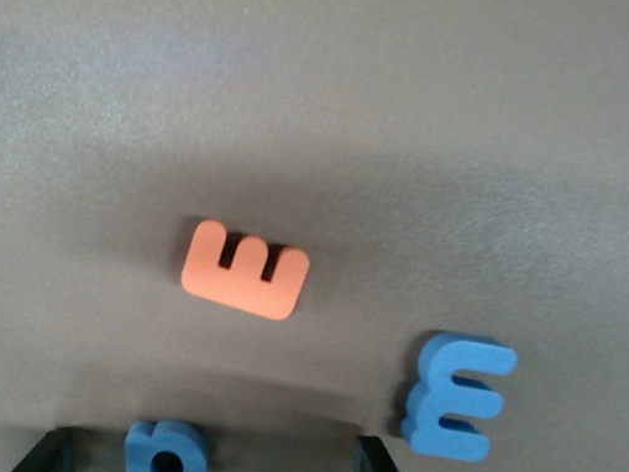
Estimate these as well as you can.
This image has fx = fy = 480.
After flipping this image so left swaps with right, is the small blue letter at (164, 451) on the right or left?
right
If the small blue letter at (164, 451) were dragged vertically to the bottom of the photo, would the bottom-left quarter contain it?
yes
